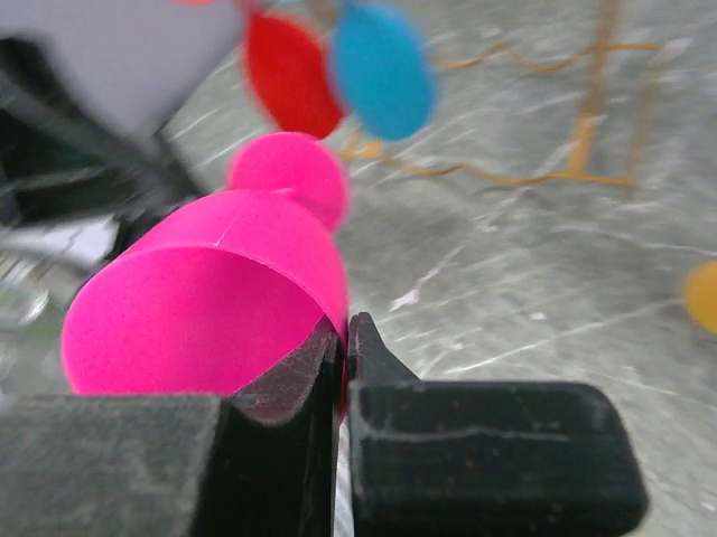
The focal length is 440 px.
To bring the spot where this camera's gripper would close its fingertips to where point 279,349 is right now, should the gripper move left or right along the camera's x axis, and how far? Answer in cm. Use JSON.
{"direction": "left", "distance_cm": 3.4}

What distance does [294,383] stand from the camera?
8.5cm

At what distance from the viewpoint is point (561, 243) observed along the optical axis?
482 mm

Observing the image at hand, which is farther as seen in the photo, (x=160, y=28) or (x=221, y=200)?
(x=160, y=28)

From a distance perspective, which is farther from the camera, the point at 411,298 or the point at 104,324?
the point at 411,298

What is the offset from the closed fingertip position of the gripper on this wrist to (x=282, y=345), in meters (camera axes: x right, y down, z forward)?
(-0.033, 0.017, 0.037)

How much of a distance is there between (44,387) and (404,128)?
768mm

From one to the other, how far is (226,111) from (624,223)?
582mm

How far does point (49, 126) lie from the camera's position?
0.213 m

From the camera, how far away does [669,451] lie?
41.4cm

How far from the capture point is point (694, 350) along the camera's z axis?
0.422 metres

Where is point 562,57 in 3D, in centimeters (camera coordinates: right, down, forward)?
(23.3, -24.7, 51.9)

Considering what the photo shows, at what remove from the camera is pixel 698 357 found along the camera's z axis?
420 mm

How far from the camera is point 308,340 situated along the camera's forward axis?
0.114 m

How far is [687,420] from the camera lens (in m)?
0.414

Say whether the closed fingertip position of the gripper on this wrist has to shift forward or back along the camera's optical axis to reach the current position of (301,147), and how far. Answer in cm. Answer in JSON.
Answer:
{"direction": "forward", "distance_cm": 10.9}

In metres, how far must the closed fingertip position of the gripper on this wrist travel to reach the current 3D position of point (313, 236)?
0.031

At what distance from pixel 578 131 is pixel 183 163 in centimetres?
57.8

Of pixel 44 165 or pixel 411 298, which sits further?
pixel 411 298

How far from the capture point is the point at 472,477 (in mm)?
30

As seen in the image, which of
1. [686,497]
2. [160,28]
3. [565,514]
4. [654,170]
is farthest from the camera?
[160,28]

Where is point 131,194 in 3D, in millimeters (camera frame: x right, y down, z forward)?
(-124, -37, 230)

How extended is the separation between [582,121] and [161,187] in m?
0.459

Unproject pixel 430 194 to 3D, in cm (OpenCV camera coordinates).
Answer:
(7.9, -8.8, 54.6)

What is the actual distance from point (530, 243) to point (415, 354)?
7.19 inches

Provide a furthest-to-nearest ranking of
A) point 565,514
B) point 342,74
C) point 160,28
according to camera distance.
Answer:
point 160,28, point 342,74, point 565,514

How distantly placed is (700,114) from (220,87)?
0.653 metres
